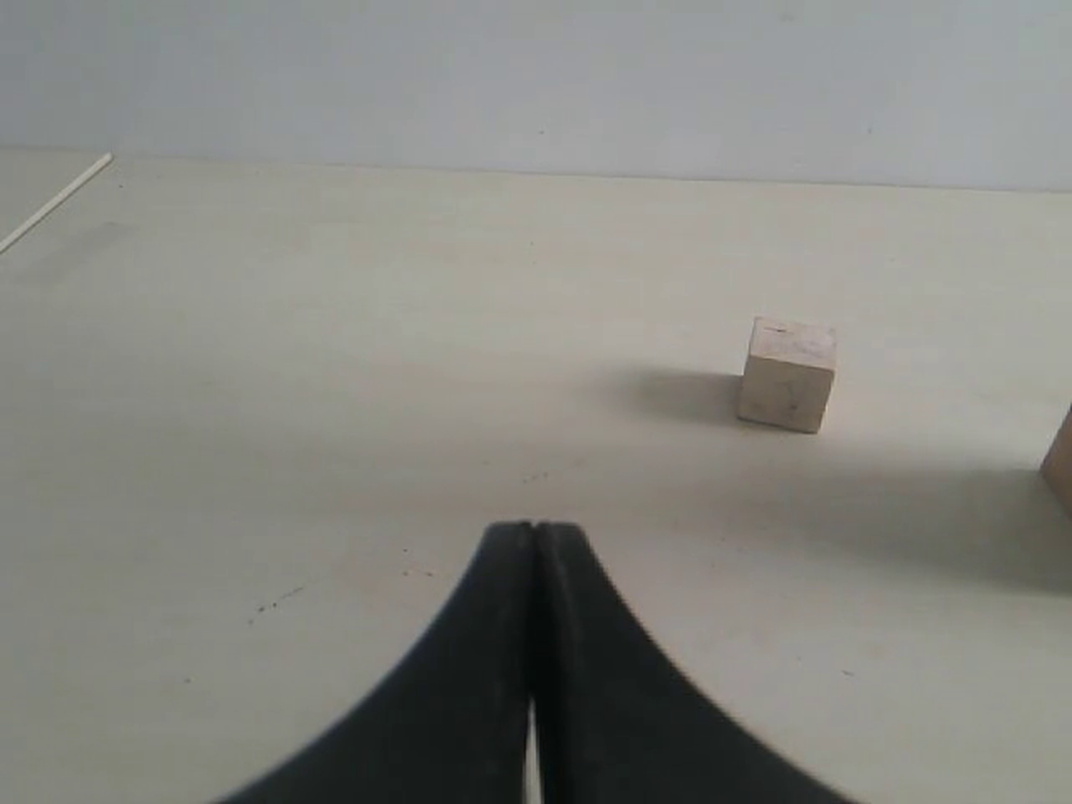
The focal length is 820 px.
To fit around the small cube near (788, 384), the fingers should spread 40 mm.
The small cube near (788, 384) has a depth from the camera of 398 mm.
